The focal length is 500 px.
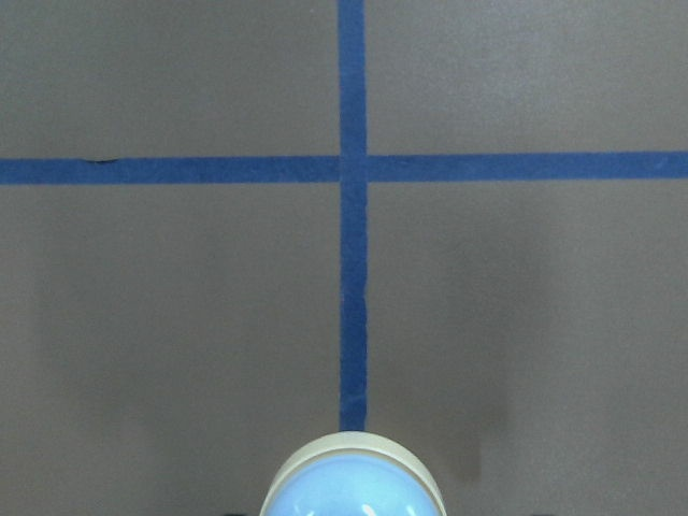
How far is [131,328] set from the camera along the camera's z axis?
18.3cm

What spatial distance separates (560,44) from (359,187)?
8.9 cm

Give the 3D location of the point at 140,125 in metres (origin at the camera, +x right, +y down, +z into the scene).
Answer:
(-0.077, -0.049, 0.186)

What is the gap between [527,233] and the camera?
177mm

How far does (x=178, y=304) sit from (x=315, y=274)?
5.2cm

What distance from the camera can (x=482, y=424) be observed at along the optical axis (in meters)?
0.175

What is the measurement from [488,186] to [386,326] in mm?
62

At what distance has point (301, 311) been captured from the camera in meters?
0.180

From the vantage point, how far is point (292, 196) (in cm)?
18.2

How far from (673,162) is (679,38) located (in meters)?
0.046

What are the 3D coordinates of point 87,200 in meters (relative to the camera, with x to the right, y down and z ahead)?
(-0.096, -0.021, 0.186)

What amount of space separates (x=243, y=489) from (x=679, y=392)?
158 mm

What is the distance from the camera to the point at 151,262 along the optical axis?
18.4cm

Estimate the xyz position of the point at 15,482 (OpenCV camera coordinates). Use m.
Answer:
(-0.122, 0.084, 0.183)

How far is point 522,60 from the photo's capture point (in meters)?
0.180

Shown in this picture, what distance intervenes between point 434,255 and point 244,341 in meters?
0.076

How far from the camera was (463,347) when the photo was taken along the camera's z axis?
0.177m

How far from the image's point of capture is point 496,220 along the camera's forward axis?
0.178 metres
